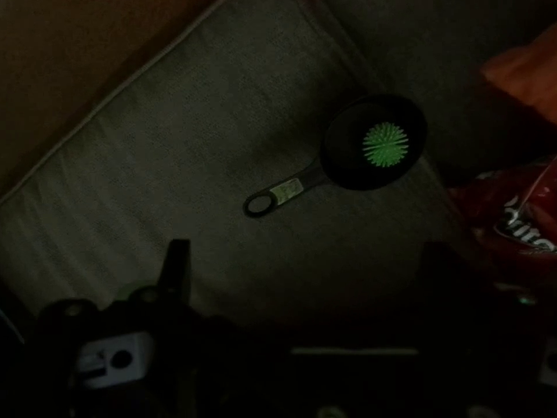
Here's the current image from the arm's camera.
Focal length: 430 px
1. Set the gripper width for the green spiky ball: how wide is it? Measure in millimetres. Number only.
38
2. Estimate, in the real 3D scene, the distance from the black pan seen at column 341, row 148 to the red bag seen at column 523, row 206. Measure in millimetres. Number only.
156
